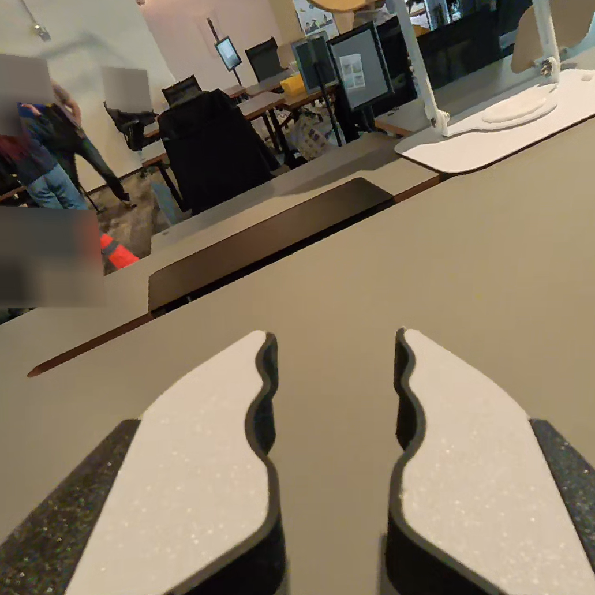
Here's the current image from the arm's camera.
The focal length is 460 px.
sensor-to-grey bench at (564, 362) distance = 21.2 centimetres
sensor-to-white stand at (527, 116) distance = 47.7 centimetres
pixel (93, 537) vs pixel (470, 187) nearer = Pixel (93, 537)
